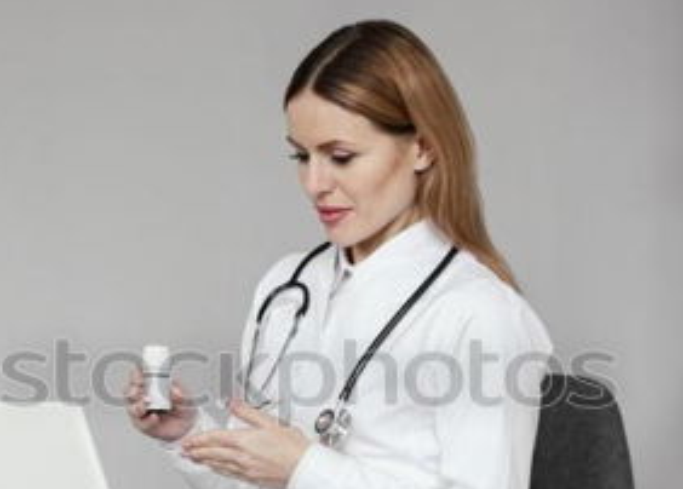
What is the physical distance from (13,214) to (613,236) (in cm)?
92

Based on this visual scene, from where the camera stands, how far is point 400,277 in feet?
7.26

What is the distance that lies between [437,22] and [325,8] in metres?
0.17

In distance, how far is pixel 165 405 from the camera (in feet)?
6.96

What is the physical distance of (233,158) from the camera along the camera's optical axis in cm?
298

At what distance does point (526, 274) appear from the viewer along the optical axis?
2.91 m

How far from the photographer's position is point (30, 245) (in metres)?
3.01

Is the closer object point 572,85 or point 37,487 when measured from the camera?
point 37,487

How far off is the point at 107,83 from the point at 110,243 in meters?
0.25

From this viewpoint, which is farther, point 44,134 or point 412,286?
point 44,134

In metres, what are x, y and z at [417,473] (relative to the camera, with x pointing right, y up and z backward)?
(0.08, -0.25, -2.11)

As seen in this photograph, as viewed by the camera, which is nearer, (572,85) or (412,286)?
(412,286)

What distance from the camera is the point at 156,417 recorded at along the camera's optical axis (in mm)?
2176

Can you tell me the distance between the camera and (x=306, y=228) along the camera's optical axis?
296 centimetres

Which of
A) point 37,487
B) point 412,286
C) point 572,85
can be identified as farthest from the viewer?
point 572,85

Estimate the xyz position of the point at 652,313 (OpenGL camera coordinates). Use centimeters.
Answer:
(46, -10, -287)

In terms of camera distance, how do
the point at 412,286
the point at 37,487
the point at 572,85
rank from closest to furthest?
the point at 37,487 → the point at 412,286 → the point at 572,85

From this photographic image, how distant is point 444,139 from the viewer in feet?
7.29

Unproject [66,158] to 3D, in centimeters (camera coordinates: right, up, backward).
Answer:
(-43, 13, -301)

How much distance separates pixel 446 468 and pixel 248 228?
987 millimetres

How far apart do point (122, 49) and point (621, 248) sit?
83cm

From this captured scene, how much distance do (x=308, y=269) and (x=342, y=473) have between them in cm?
45

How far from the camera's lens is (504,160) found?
115 inches
